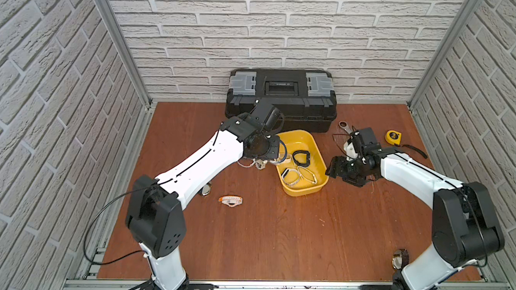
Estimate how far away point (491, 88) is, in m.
0.84
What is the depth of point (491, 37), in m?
0.84
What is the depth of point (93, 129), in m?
0.89
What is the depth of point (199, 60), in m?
1.11
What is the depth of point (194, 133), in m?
1.13
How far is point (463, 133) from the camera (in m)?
0.95
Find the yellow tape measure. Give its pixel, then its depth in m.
(394, 138), 1.085 m
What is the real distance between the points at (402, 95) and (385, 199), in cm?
53.4
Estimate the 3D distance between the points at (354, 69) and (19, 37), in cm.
105.3
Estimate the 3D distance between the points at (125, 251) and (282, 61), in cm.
85.2
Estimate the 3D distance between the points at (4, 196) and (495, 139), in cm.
124.9
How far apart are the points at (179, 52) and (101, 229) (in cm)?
68.3
